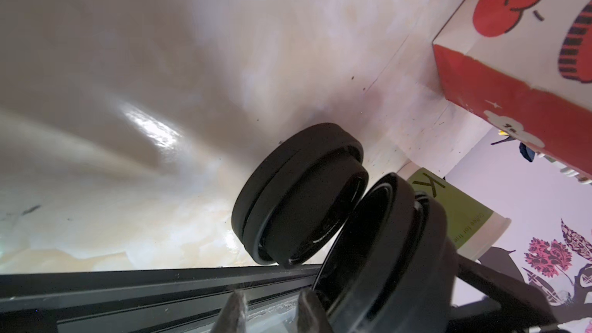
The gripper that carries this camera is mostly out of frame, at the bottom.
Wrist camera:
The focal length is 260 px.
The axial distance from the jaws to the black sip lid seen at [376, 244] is 1cm.
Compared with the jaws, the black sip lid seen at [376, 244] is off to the right.
